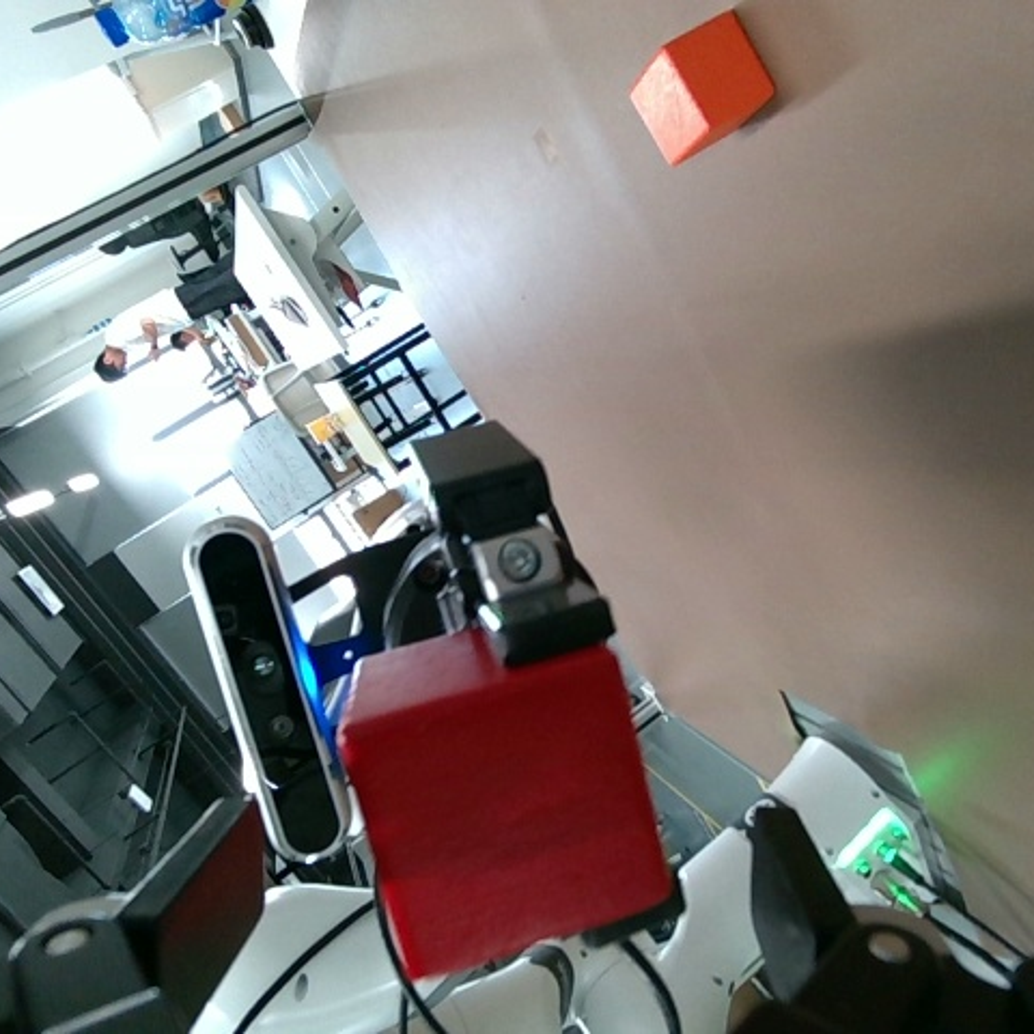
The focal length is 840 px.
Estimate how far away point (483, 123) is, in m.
0.773
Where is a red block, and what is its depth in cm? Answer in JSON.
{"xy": [496, 776], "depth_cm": 14.4}
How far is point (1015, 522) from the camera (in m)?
0.484
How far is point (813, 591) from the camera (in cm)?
75.8
